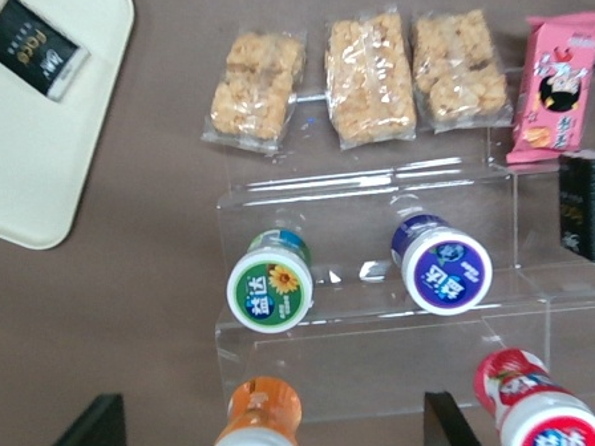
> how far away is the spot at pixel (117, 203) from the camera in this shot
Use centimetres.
49.5 centimetres from the camera.
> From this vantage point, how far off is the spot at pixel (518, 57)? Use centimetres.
Approximately 45.7 centimetres.
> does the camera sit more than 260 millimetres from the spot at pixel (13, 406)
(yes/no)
Yes.
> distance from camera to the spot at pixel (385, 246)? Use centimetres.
49.0 centimetres, roughly.
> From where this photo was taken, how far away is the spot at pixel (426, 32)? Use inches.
The camera is 17.0 inches from the spot at pixel (426, 32).
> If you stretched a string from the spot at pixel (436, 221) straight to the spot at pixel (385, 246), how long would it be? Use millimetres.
Around 119 millimetres.
